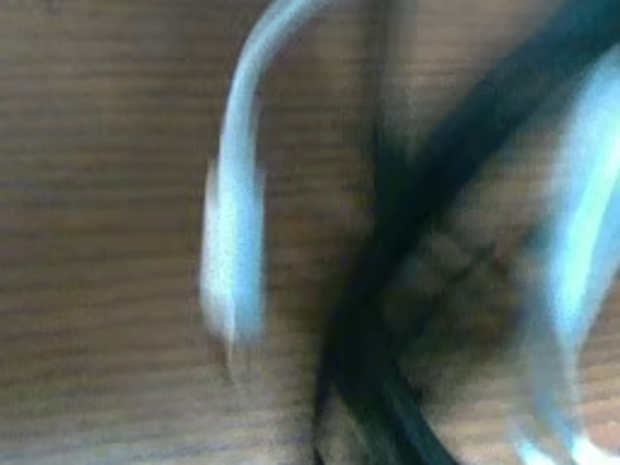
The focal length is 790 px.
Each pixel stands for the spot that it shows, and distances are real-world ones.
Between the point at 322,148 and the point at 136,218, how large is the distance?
4.2 cm

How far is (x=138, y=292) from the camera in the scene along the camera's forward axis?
0.165m

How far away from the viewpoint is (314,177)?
17.5 cm

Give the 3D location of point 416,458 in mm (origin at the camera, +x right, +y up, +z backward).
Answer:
(24, -51, -173)

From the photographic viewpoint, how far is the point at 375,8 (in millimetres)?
183

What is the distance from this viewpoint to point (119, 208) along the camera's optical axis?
0.166 meters

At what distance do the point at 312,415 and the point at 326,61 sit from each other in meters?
0.079

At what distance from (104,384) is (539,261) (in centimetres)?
10.1

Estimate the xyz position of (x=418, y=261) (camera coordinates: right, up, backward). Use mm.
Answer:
(25, -7, -179)

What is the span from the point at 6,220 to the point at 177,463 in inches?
2.30

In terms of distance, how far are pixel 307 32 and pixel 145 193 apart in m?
0.051

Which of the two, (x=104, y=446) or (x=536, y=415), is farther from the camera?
(x=536, y=415)

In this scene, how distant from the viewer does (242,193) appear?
17.1 centimetres

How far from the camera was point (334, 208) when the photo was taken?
17.6 cm

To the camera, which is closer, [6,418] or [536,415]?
[6,418]

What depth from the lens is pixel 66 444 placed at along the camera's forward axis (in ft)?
0.521

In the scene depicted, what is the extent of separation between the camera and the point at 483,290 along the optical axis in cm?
18.1

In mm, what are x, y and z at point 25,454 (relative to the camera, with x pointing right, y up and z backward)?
(-54, -43, -157)

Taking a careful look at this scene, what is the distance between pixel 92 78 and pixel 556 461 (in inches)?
5.30

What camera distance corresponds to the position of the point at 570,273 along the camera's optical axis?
0.187m

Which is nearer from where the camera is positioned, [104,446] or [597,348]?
[104,446]
